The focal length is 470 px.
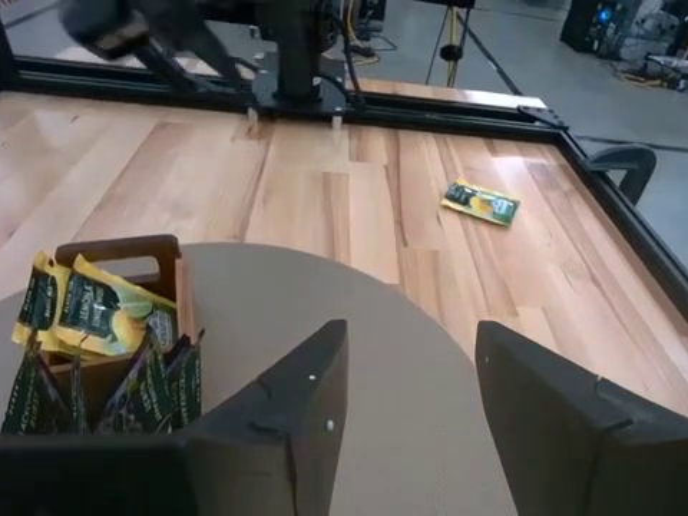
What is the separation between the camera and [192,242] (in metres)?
0.40

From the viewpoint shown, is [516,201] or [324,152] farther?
[324,152]

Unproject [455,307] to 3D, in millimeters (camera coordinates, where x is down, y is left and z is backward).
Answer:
(40, -91, -372)

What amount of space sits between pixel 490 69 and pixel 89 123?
364.2 cm

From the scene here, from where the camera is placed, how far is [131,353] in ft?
0.83

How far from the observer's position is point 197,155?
519mm

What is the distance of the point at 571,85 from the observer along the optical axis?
3.54m

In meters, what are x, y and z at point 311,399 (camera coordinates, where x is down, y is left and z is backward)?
(0.020, 0.005, -0.067)

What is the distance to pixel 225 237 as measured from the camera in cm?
41.7

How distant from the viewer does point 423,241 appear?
0.44m

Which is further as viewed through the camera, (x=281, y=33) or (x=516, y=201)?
(x=281, y=33)

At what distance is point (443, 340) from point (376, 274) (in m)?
0.09

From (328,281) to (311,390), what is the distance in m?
0.31

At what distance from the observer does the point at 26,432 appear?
0.632ft

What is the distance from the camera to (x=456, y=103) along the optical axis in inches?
26.33

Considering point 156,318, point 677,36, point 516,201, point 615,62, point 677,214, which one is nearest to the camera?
point 156,318

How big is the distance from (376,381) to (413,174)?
0.29 m
